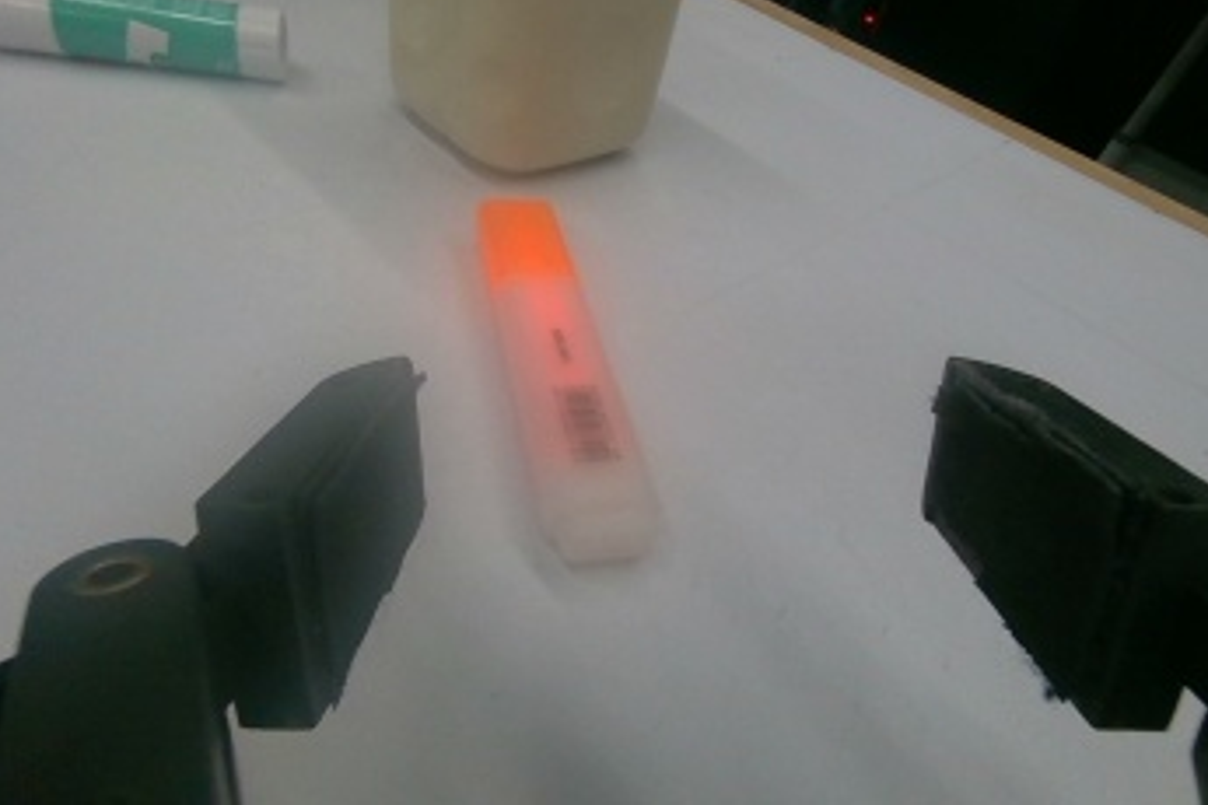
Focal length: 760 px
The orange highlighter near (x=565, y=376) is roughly 2.3 cm across.
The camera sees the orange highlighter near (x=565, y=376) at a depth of 17.9 cm.
